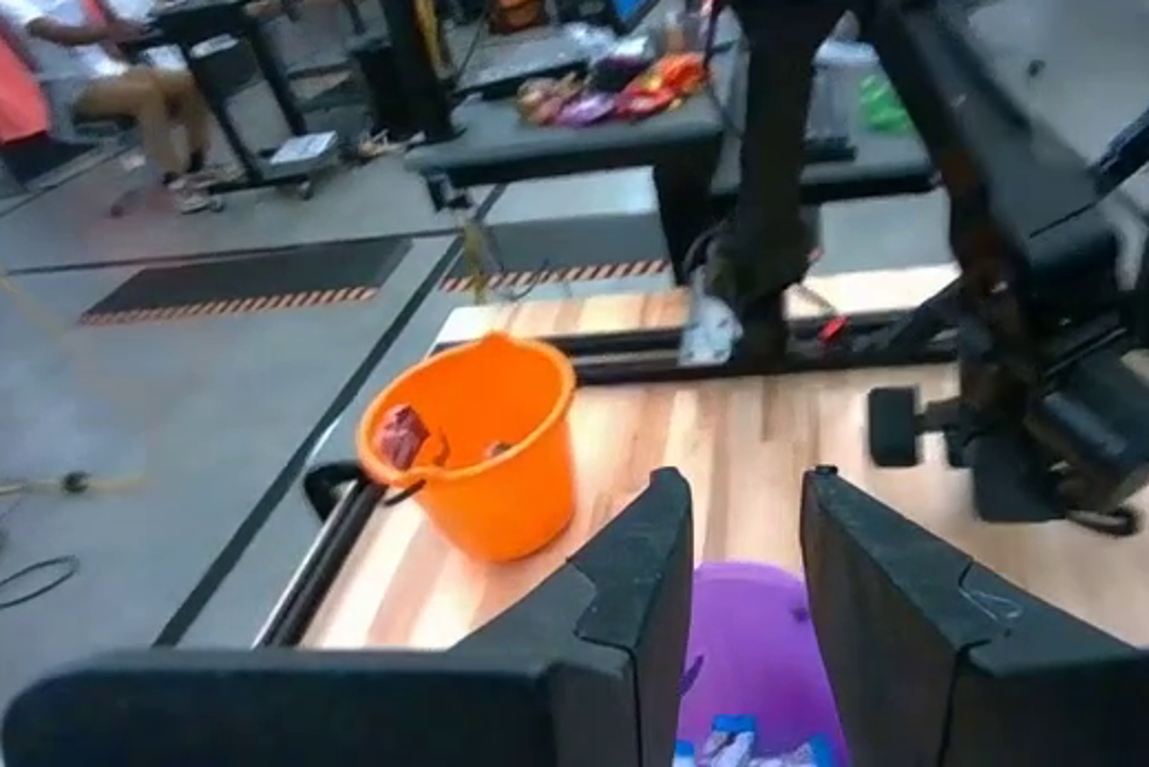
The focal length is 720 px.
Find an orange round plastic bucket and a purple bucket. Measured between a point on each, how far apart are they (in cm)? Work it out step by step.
Orange round plastic bucket: at (487, 392), depth ≈ 63.2 cm
Purple bucket: at (756, 675), depth ≈ 43.0 cm
Gap in the image plane ≈ 27.3 cm
Depth gap = 63.2 − 43.0 = 20.2 cm
Total distance = √(gap in the image plane² + depth gap²) = √(27.3² + 20.2²) = 34.0 cm
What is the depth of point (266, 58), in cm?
406.4
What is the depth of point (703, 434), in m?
0.678
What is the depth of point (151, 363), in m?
2.796
